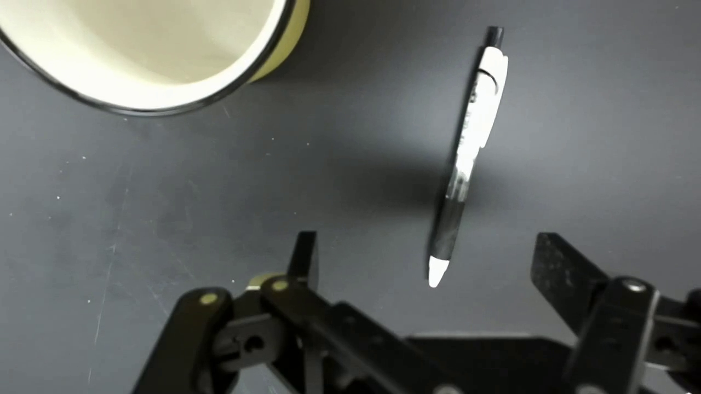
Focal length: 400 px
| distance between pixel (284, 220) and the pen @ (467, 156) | 107 mm. |
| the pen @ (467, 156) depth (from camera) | 215 mm. |
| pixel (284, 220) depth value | 228 mm. |
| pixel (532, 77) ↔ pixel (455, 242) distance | 99 mm. |
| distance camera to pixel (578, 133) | 218 mm. |
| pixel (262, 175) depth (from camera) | 220 mm. |
